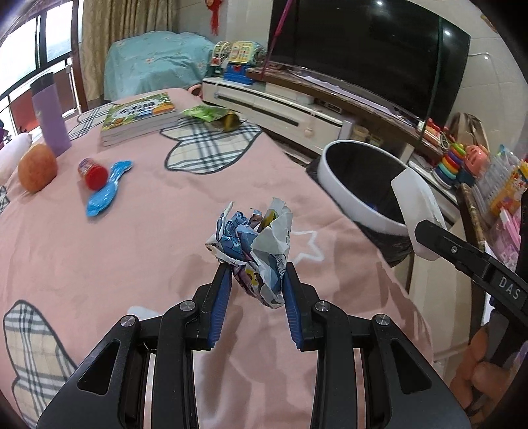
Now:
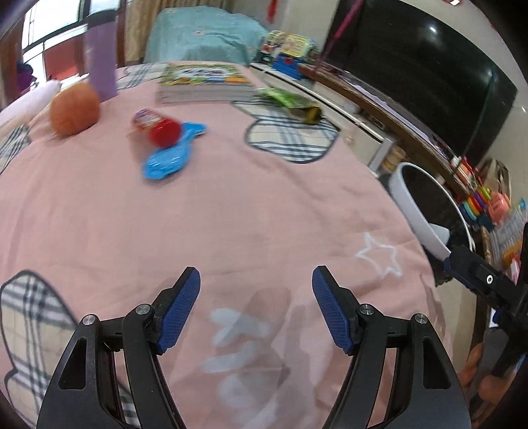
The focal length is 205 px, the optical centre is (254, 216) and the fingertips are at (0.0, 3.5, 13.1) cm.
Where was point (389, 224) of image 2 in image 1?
[307, 209]
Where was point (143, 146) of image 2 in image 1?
[85, 191]
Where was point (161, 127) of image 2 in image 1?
[90, 174]
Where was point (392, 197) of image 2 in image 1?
[316, 180]
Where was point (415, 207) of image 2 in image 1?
[340, 184]
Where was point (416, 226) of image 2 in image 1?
[345, 203]
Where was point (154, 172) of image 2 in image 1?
[92, 211]
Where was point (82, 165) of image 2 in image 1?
[47, 214]
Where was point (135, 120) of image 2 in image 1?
[79, 169]
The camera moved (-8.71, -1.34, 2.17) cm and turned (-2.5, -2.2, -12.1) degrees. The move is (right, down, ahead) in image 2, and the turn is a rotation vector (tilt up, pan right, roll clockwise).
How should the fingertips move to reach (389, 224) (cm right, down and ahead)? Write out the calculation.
Same point in image 1: (307, 209)
Lens distortion: too large to triangulate
Depth by eye ≈ 20.1 cm
Right of the camera ≈ 15.8 cm
Down from the camera ≈ 0.9 cm
Offset = (right, down, depth) − fingertips = (15.8, 0.9, 20.1) − (0.0, 3.5, 13.1) = (15.8, -2.6, 7.0) cm
Would the fingertips close on that exact spot? no
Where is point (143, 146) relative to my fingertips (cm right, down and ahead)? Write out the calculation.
Same point in image 1: (85, 191)
Lens distortion: too large to triangulate
Depth by eye ≈ 20.3 cm
Right of the camera ≈ -12.9 cm
Down from the camera ≈ -8.2 cm
Offset = (right, down, depth) − fingertips = (-12.9, -8.2, 20.3) − (0.0, 3.5, 13.1) = (-12.9, -11.7, 7.2) cm
Would the fingertips close on that exact spot? no
